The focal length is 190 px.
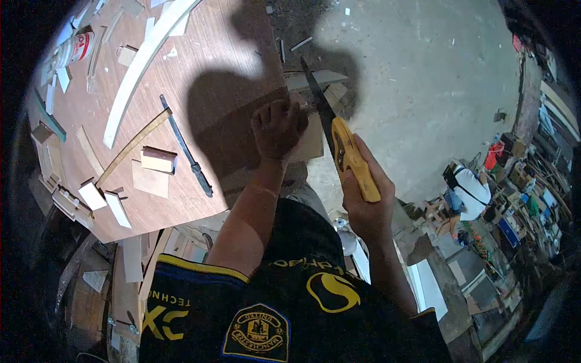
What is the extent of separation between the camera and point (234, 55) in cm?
27.9

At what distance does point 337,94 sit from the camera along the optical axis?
107.5 centimetres

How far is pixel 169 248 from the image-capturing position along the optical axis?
153.2 cm

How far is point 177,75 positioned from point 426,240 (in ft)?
7.497

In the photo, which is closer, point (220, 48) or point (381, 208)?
point (381, 208)

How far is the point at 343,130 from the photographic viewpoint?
0.258 m

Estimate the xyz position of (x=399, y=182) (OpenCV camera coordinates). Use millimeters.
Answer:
(1061, -62, 1799)

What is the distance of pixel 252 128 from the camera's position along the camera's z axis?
14.81 inches

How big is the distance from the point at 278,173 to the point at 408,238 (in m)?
1.622

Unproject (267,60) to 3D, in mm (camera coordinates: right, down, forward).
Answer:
(-67, -256, 307)

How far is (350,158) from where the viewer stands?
0.246m

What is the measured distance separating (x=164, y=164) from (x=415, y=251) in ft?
6.474

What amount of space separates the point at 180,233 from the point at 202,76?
1749 millimetres

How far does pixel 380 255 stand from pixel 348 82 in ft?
3.796

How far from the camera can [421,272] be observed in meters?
2.029

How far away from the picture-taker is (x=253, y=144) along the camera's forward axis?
0.396m

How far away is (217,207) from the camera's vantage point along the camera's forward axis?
53.6 centimetres

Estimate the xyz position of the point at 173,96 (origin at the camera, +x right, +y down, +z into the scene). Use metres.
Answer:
(-0.278, -0.200, 0.302)

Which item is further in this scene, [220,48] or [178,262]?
[220,48]

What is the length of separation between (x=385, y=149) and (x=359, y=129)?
0.346 meters
